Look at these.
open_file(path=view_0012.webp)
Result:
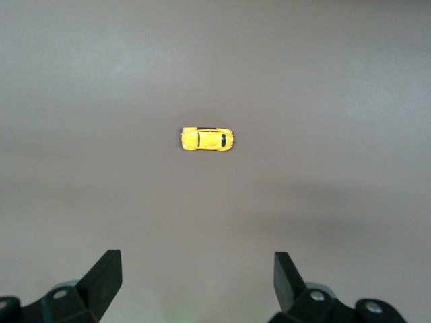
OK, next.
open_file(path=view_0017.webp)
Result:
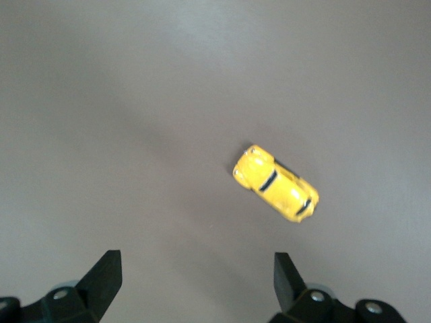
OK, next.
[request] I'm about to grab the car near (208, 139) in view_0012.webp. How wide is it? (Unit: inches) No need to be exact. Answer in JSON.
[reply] {"result_in": 2}
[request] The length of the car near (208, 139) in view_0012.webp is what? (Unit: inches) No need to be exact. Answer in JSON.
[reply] {"result_in": 4}
